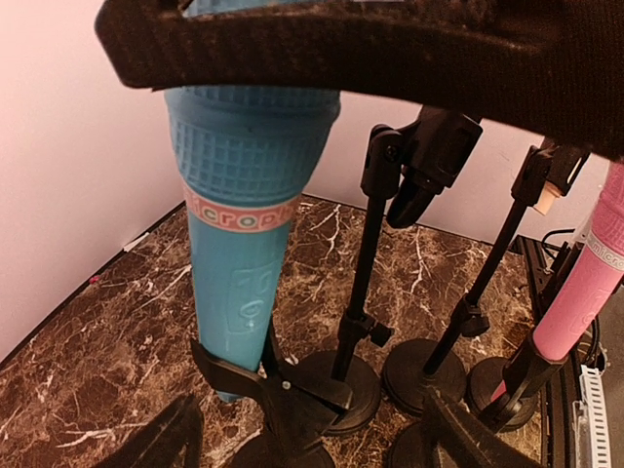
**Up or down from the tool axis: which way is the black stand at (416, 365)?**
down

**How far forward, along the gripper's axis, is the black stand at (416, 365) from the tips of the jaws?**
21.9 centimetres

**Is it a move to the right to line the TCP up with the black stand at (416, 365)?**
yes

